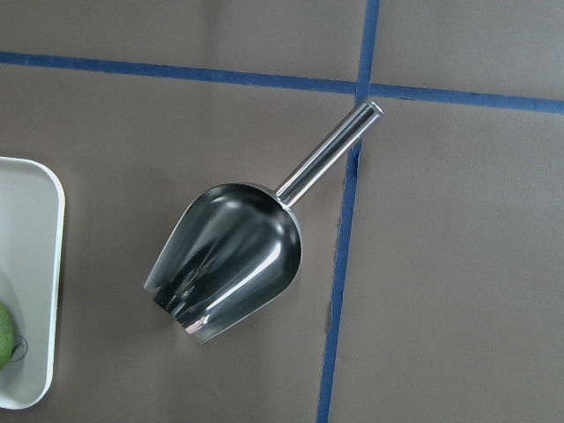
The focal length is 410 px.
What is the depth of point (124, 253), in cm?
35.9
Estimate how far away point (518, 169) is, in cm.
32.8
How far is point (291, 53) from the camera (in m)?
0.34
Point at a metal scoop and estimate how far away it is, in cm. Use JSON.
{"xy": [228, 259], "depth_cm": 31.9}
